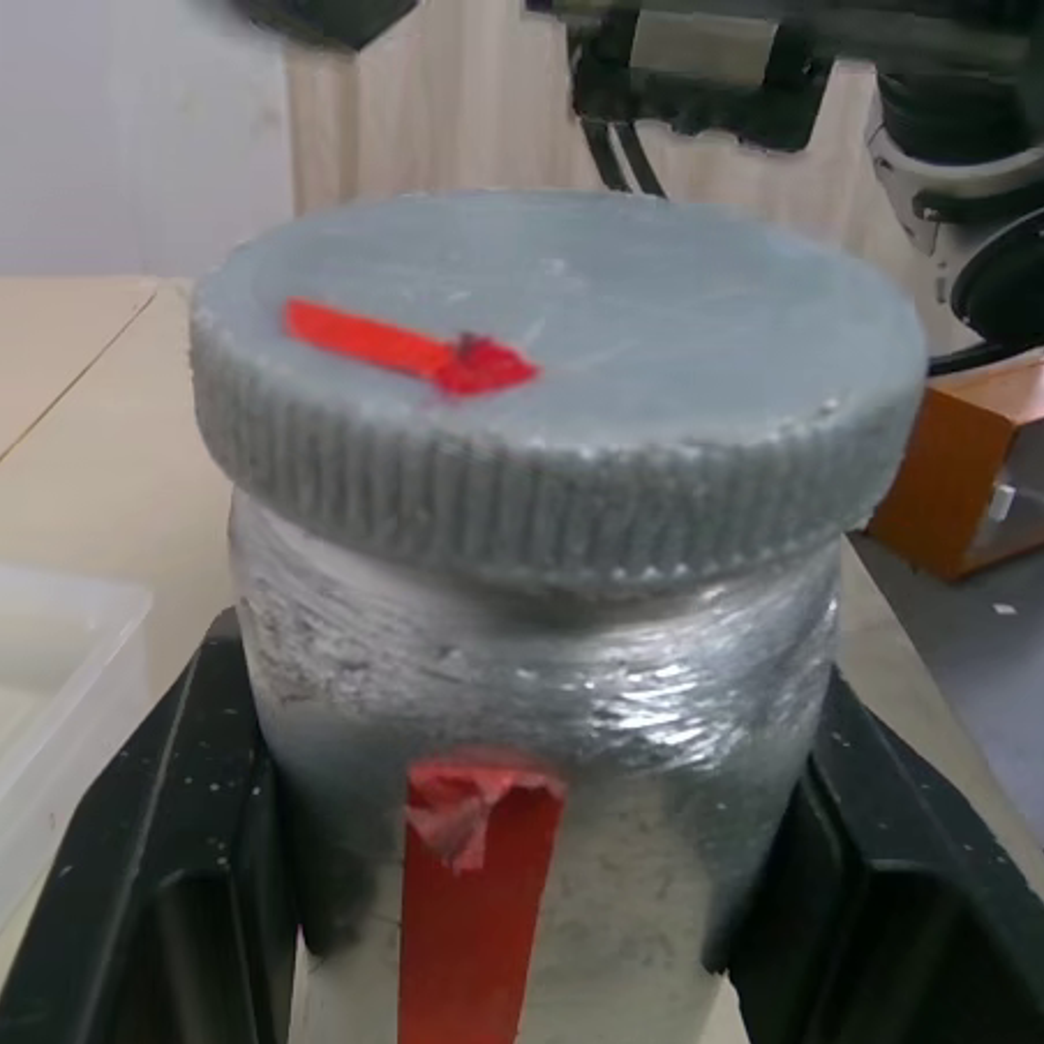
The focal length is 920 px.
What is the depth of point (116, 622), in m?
0.270
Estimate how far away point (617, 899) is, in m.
0.063
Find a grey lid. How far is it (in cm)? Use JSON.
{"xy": [543, 479], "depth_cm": 5.0}
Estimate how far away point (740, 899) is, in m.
0.069
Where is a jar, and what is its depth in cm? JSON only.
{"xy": [578, 657], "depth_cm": 5.4}
